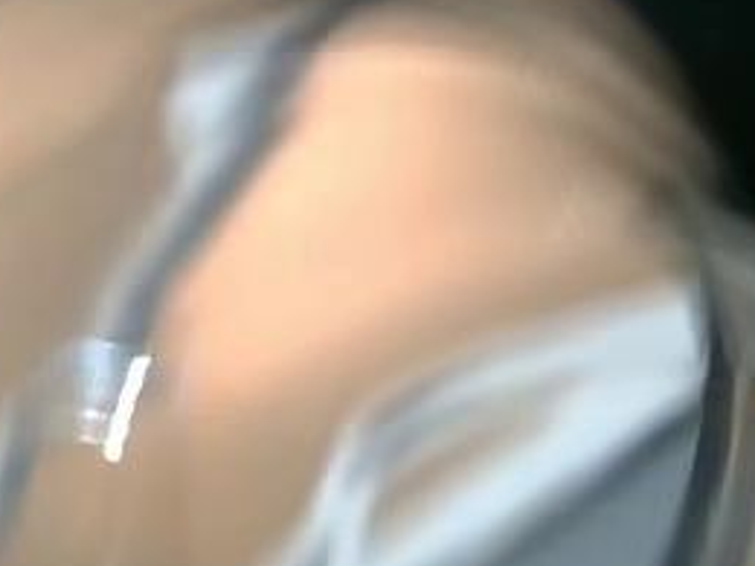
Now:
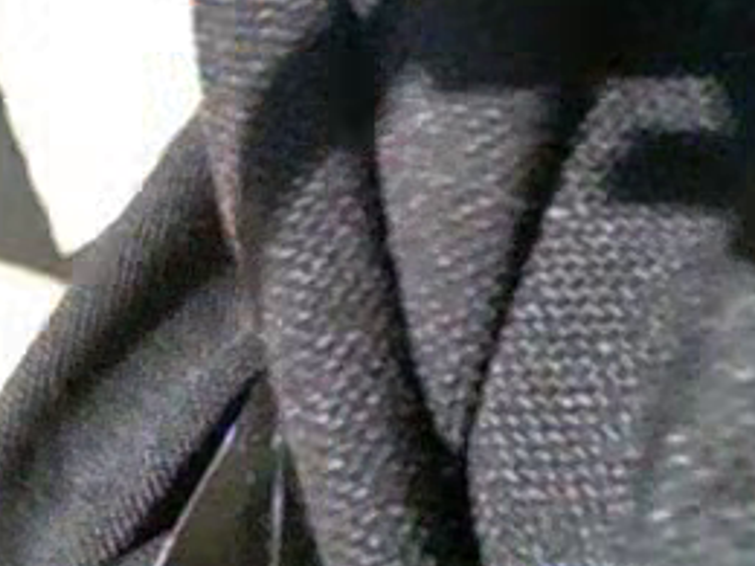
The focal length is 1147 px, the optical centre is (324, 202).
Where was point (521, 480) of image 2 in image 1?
out of view
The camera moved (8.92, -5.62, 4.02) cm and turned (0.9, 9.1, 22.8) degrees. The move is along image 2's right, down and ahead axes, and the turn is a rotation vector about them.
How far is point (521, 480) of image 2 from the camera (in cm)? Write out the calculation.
Same point in image 1: out of view, so can't triangulate
Estimated depth: about 7.4 cm
